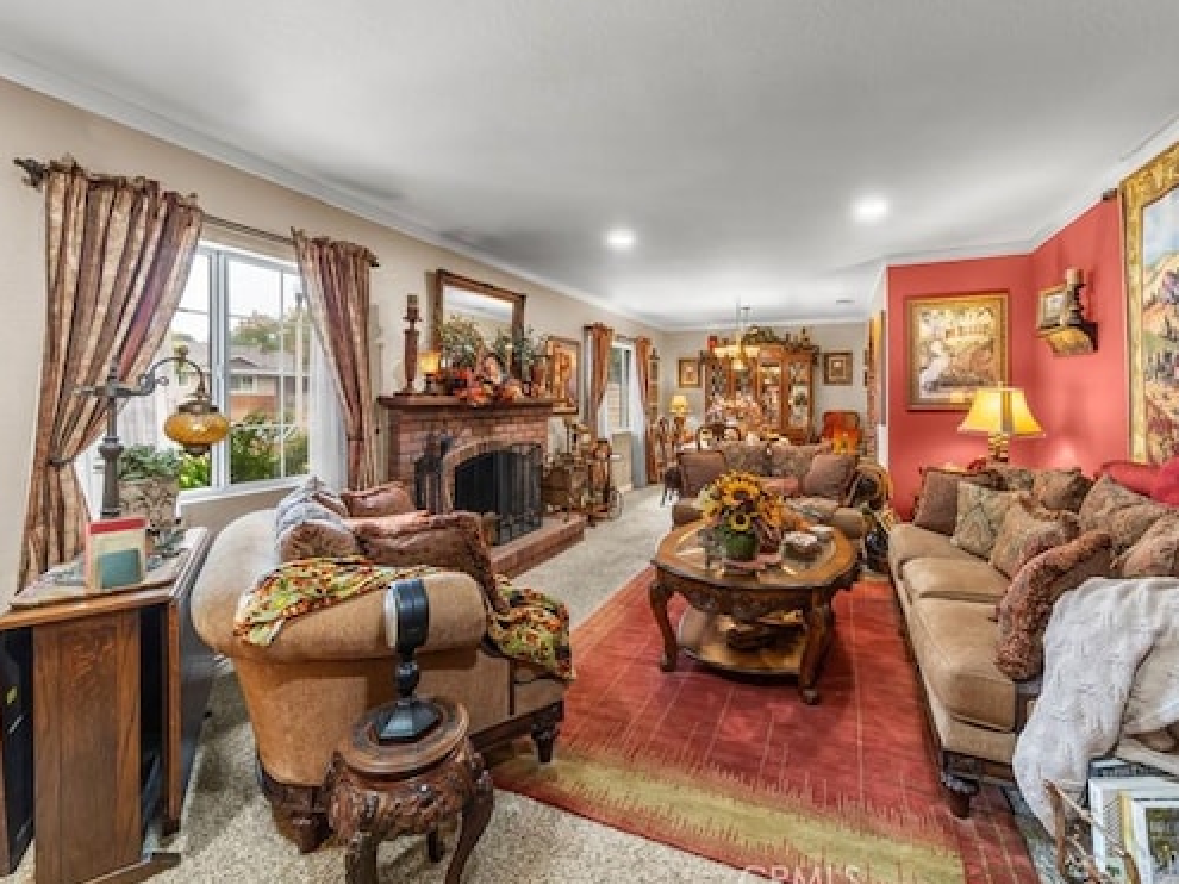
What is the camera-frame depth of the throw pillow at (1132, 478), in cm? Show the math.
Opposite edges: (1099, 468), (1155, 482)
Real size across the line of sight: about 26.8 cm
Size in the image = sqrt((1155 - 1099)^2 + (482 - 468)^2) = 58 px
Focal length: about 520 px
Distance = focal length * real size / size in the image = 520 * 26.8 / 58 = 240.3 cm
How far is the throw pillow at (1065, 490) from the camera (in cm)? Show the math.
Opposite edges: (1030, 489), (1090, 488)
Real size across the line of sight: about 31.9 cm
Size in the image = sqrt((1090 - 1030)^2 + (489 - 488)^2) = 60 px
Distance = focal length * real size / size in the image = 520 * 31.9 / 60 = 276.5 cm
